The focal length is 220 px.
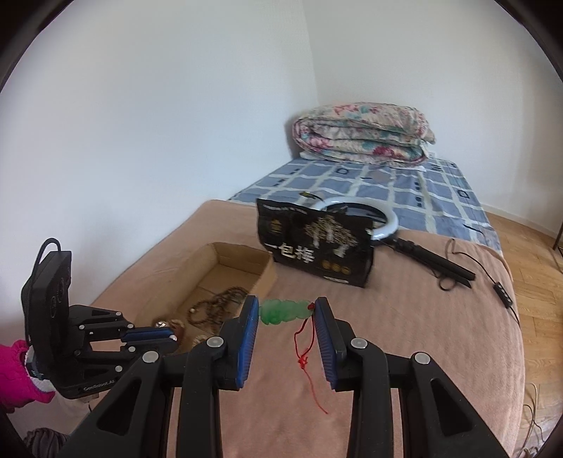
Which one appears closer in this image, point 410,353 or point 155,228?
point 410,353

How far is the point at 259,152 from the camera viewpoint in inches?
37.89

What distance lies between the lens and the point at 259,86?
823 millimetres

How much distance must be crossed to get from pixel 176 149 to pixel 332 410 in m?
0.768

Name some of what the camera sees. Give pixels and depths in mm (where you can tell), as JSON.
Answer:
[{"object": "red knotted cord", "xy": [302, 363]}, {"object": "carved green jade-like pendant", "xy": [283, 311], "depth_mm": 127}]

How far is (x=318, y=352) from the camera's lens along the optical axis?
298 mm

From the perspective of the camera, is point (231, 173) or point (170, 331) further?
point (231, 173)

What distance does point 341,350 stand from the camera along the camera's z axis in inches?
2.90

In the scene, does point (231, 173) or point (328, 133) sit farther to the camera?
point (328, 133)

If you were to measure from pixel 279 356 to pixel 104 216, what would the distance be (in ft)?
1.847

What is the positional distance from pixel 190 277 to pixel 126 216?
31.1 centimetres

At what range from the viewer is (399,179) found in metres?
0.826

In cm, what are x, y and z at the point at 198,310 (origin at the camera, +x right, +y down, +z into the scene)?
(-16.4, 12.8, 38.6)

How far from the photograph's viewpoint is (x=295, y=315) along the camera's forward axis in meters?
0.126

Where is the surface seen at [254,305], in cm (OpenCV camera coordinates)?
(-1.5, 3.2, 11.0)

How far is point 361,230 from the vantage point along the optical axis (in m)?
0.334

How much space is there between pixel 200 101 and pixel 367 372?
835 millimetres

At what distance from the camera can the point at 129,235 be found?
0.530 meters
